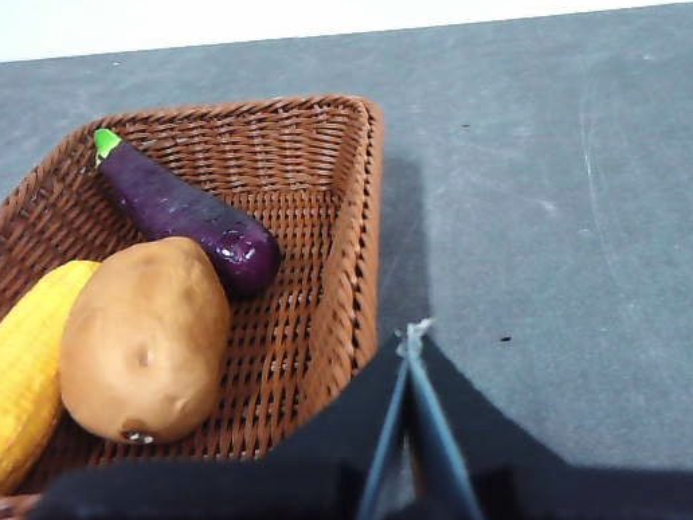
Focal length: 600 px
Should I advise someone starting from the eggplant to search to the left in the image for the corn?
yes
If this photo were cropped to just its right half, would most of the eggplant survive the crop?
no
If the corn were nudged slightly to the left in the image, would the gap between it and the potato in the photo shrink?
no
In the OpenGL convention, where the camera looks down the negative z axis, which object has a z value nearer to zero, the eggplant or the corn?
the corn
To centre the potato in a zoomed-in view, which direction should the view window pan, left or right?
left
